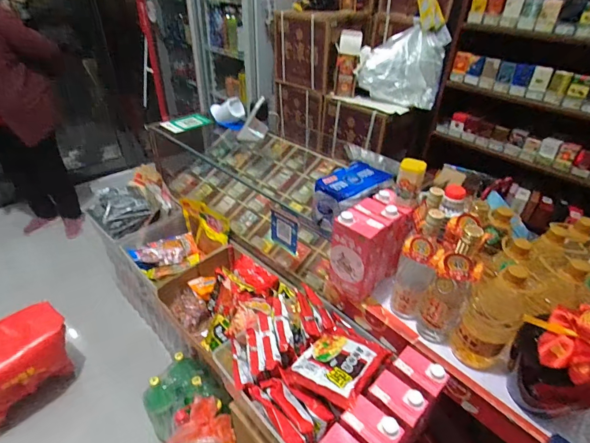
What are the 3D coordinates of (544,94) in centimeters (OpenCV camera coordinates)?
(94.4, -48.2, 133.4)

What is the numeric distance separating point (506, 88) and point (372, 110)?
1.762 ft

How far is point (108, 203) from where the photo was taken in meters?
1.40

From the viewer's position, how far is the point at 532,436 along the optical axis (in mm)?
600

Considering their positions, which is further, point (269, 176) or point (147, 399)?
point (269, 176)

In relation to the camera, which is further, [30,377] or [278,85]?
[278,85]

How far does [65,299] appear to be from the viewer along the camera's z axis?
220.3 cm

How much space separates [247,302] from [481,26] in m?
1.37

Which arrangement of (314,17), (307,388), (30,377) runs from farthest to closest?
1. (314,17)
2. (30,377)
3. (307,388)

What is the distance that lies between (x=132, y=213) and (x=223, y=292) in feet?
1.90

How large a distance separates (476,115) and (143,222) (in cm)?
150.9

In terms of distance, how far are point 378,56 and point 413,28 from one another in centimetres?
19.5

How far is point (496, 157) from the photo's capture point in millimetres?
1638

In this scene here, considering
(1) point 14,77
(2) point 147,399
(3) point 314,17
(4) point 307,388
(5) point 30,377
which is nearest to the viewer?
(4) point 307,388

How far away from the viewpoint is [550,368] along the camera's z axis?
1.764ft

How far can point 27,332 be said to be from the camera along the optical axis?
1.33 m

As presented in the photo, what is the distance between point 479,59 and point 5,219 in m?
2.83

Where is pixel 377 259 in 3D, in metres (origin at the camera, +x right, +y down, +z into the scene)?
(0.182, 0.085, 0.781)

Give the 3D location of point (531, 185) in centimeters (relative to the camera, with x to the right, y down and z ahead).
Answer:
(107.5, -16.4, 160.3)

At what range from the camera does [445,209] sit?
0.80 metres

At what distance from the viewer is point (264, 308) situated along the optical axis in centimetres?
102.7

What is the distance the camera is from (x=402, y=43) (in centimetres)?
153.6
